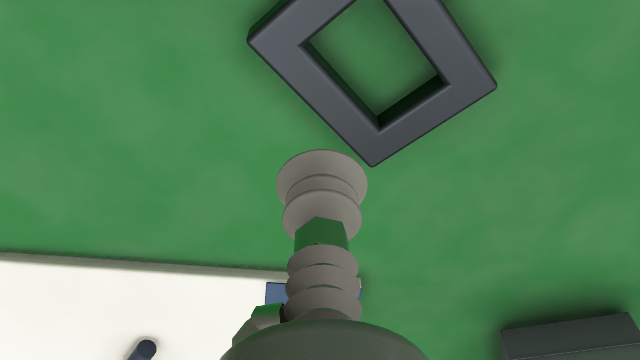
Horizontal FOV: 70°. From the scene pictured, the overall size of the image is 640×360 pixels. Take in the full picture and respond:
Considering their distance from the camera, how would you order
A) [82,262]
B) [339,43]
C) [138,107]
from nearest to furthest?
[339,43] < [138,107] < [82,262]

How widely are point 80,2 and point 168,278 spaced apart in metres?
0.190

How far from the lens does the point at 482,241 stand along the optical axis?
1.052 feet

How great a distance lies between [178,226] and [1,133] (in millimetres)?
114

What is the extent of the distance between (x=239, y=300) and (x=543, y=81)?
0.250m

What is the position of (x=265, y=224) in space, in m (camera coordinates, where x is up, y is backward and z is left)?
(-0.030, -0.309, 0.037)

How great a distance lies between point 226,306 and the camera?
348mm

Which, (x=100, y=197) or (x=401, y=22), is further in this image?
(x=100, y=197)

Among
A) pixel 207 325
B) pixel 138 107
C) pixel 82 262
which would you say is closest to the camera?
pixel 138 107

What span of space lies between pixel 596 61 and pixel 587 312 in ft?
0.763

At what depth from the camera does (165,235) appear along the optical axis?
31.5 cm

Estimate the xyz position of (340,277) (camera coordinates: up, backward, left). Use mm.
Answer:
(-20, -94, -4)

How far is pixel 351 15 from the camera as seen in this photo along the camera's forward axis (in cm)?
22.0

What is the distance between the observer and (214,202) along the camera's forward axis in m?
0.296

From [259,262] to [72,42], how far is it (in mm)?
184

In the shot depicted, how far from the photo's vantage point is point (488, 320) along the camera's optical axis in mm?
382

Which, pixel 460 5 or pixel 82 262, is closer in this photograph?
pixel 460 5

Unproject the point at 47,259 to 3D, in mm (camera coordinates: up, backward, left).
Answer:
(-56, -321, 191)

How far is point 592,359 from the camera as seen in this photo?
1.123 feet

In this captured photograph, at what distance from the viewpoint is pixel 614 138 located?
0.873 feet

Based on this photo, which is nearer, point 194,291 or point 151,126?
point 151,126

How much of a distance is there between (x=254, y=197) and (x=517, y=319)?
247mm

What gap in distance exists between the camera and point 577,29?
8.85 inches
